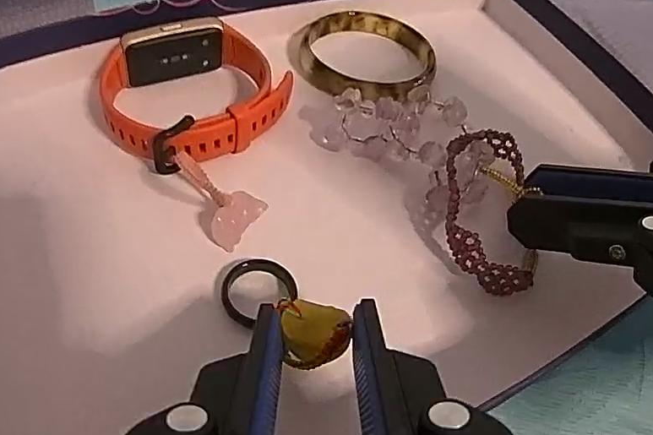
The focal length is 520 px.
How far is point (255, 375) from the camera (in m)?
0.092
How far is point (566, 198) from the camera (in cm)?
14.3
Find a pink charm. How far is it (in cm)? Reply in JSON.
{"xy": [235, 210], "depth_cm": 16.7}
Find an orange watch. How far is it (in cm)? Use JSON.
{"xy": [174, 51], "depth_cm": 19.8}
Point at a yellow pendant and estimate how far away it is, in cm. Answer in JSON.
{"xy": [315, 333], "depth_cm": 12.1}
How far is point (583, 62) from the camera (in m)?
0.231
